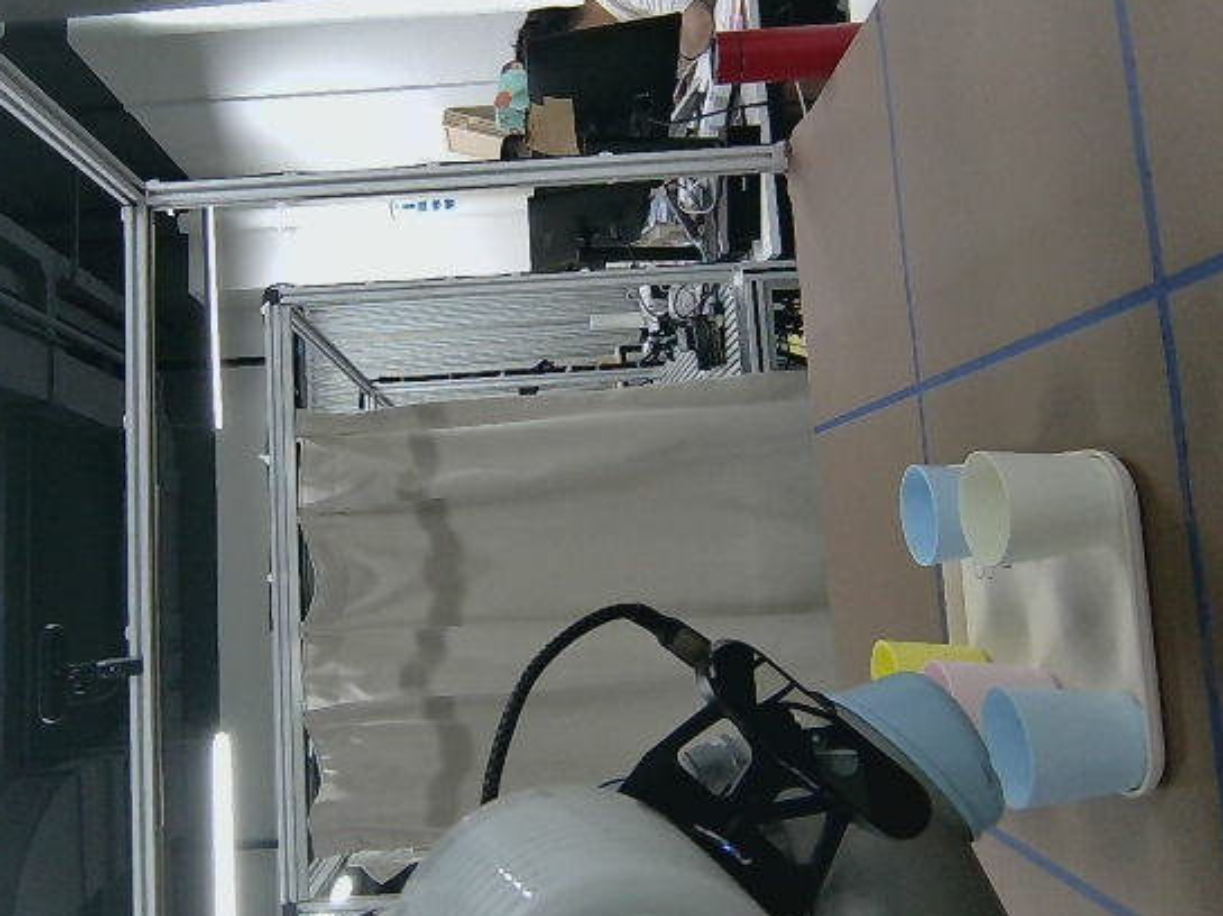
How far from the blue cup near (932, 533) is the pink cup near (968, 683)? Tell me briefly. Answer: ~109 millimetres
What is the longest dimension of the blue cup near (932, 533)? Answer in a sentence. Answer: I'd put the blue cup near (932, 533) at 71 millimetres.
Could you estimate how far the pink cup near (968, 683) is from the camera? Answer in a sentence. Answer: I'd estimate 737 millimetres.
